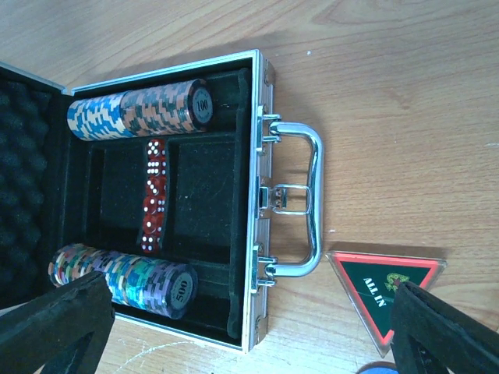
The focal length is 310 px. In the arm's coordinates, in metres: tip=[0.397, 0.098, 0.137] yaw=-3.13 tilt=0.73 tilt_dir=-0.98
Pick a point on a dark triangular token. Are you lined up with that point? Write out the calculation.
Dark triangular token: pixel (371, 278)
Where the gripper would land if it went straight down: (336, 250)
Gap right in the picture ≈ 0.022 m
Gap up in the picture ≈ -0.016 m
Picture right, in the arm's axes = (cos(yaw), sin(yaw)) = (cos(-3.13), sin(-3.13)) = (-1.000, -0.012)
Picture up, in the arm's axes = (-sin(yaw), cos(yaw)) = (0.012, -1.000)
Move = gap right · picture right + gap up · picture up = 0.022 · (-1.000, -0.012) + (-0.016) · (0.012, -1.000) = (-0.022, 0.016) m
New position = tip + move = (0.397, 0.098) + (-0.022, 0.016) = (0.375, 0.114) m
Distance to move = √((-0.022)² + 0.016²) = 0.027 m
Lined up (within 0.02 m)? 0.027 ≥ 0.02, so no
